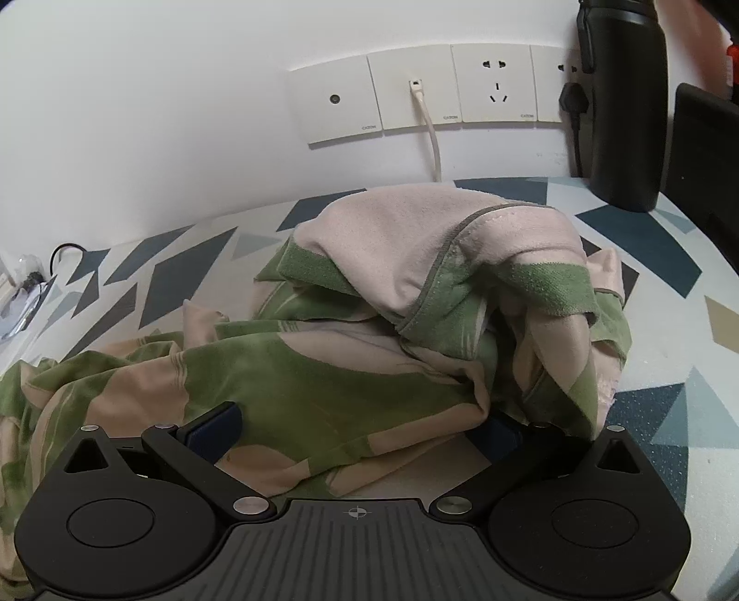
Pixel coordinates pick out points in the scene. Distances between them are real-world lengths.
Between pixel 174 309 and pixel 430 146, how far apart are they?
304 mm

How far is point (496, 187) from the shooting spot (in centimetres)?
31.3

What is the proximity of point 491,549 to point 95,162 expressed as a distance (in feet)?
1.98

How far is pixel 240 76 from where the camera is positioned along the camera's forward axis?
11.81 inches

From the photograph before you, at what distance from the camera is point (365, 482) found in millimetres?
139

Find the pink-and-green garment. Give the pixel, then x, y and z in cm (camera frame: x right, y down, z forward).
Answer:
[369,323], at (0.7, 0.1, 14.6)

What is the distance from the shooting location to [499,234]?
0.08m

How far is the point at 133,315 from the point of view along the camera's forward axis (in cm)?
29.8

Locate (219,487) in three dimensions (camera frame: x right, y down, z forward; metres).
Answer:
(-0.028, 0.034, 0.062)

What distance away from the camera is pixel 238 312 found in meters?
0.26

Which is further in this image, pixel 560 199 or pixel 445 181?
pixel 445 181

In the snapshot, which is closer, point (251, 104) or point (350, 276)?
point (350, 276)

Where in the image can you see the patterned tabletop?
(647,416)

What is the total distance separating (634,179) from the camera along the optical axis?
0.23 m

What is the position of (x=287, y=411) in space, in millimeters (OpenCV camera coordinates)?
(-28, 39, 144)

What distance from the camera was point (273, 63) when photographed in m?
0.29

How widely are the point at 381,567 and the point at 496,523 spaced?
22 mm

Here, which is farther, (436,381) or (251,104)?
(251,104)

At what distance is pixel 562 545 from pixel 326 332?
0.400ft
